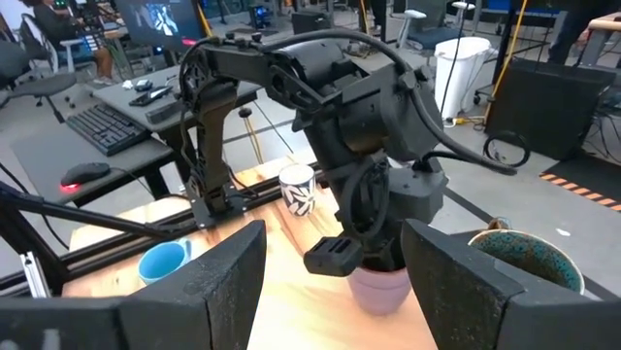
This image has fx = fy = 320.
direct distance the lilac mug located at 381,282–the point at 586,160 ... 2.6m.
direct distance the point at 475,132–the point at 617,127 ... 1.0m.
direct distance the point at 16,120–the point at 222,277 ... 4.8m.
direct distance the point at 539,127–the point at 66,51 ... 5.1m.
